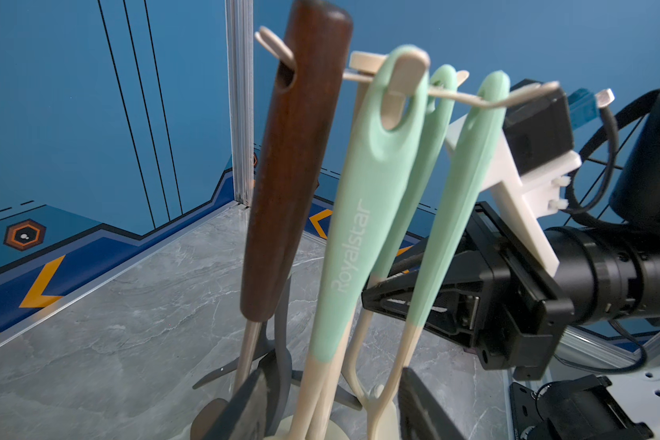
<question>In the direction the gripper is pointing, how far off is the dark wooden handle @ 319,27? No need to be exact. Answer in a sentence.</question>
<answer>The forward distance from the fingertips along the gripper's pointing direction to the dark wooden handle @ 319,27 is 0.02 metres.</answer>
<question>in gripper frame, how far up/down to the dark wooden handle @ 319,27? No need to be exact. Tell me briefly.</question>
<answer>Move 0.10 metres up.</answer>
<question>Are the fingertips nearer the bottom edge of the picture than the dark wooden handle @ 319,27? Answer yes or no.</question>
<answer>Yes.</answer>
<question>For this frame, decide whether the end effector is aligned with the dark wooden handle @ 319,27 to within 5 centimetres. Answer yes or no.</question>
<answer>no</answer>
